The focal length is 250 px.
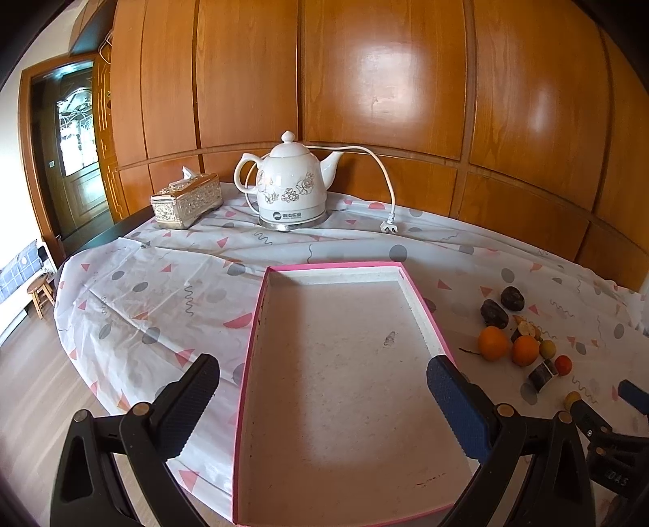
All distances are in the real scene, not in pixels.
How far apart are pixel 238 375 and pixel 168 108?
0.932 meters

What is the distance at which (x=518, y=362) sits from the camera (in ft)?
0.724

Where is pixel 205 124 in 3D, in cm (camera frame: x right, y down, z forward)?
(-36.5, -49.2, 60.0)

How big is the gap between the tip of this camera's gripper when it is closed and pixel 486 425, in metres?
0.092

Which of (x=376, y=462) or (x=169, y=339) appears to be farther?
(x=169, y=339)

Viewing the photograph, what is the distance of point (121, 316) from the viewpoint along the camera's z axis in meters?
0.286

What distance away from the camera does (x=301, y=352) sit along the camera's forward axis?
0.252 meters

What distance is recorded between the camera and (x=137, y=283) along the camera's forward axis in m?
0.359

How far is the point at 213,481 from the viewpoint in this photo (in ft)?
0.486

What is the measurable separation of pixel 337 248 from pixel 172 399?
35.8 cm

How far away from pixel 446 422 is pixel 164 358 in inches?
11.87

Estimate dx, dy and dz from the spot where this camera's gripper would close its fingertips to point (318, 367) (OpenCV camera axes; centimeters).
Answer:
(-0.4, 4.9, 10.6)

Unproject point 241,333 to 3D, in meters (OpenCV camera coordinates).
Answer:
(-0.093, 0.059, 0.275)

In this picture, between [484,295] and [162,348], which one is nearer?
[162,348]

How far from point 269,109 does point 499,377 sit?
717 millimetres

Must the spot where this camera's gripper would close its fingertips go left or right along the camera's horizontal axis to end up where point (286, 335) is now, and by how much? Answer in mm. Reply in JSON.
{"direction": "left", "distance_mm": 40}

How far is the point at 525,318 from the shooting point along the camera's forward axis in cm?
29.4

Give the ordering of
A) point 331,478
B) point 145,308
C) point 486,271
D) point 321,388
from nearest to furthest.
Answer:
point 331,478, point 321,388, point 145,308, point 486,271

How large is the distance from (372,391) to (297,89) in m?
0.626

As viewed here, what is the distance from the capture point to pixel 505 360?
23.4cm

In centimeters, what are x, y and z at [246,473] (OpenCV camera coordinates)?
(-5.8, 14.4, 14.1)

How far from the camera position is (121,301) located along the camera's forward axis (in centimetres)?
31.5

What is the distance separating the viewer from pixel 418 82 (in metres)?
0.362

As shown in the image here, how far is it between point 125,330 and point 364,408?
0.323m

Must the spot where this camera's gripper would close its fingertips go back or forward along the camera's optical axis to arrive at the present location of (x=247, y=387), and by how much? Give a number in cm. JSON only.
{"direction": "forward", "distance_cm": 6.4}

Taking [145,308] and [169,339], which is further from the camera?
[145,308]

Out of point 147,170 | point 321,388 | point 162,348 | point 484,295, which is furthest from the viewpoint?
point 147,170
